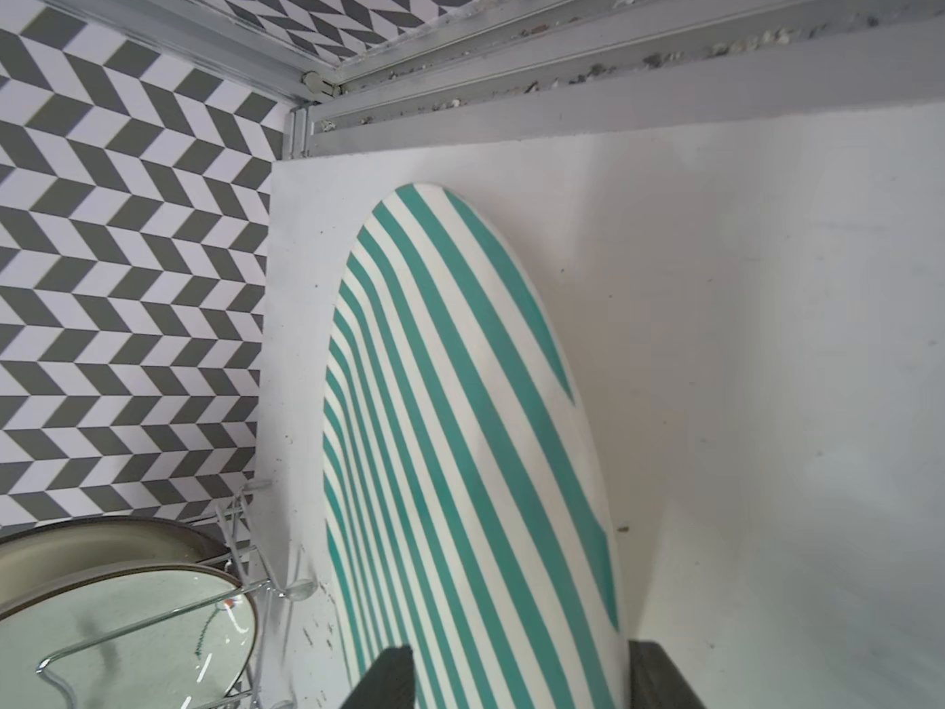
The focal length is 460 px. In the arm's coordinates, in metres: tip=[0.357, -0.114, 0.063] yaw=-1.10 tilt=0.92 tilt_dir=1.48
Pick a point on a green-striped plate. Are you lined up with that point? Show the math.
Green-striped plate: at (461, 433)
Where the gripper would land, going straight down: (470, 649)
Gap right in the image ≈ -0.054 m
Gap up in the image ≈ 0.034 m
Image right, in the arm's axes = (cos(yaw), sin(yaw)) = (cos(-1.10), sin(-1.10)) = (0.454, -0.891)
Image up, in the arm's axes = (-sin(yaw), cos(yaw)) = (0.891, 0.454)
Move = gap right · image right + gap up · image up = -0.054 · (0.454, -0.891) + 0.034 · (0.891, 0.454) = (0.006, 0.064) m
Goal = tip + move = (0.357, -0.114) + (0.006, 0.064) = (0.363, -0.050) m
Length of the move = √(0.006² + 0.064²) = 0.064 m
Lined up (within 0.02 m)? 0.064 ≥ 0.02, so no
